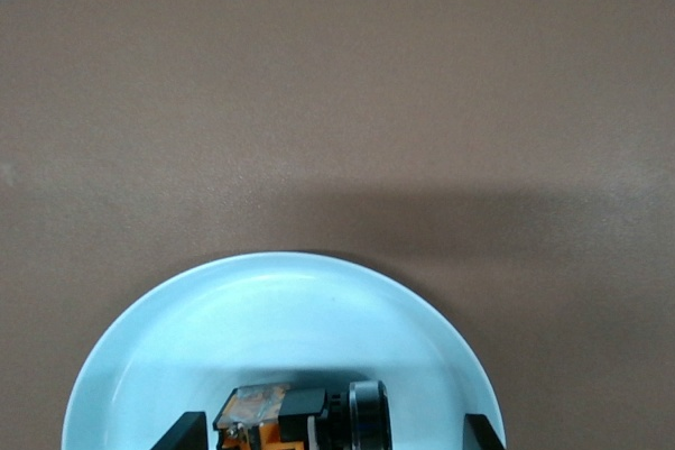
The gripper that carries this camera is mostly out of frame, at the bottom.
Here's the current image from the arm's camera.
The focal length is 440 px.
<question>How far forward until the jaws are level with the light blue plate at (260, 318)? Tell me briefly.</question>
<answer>2.4 cm in the pointing direction.</answer>
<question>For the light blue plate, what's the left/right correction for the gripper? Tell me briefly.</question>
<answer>Should be 3.3 cm left.</answer>
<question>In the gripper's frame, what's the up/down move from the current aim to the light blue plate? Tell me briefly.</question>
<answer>Estimate: 4.1 cm up.</answer>
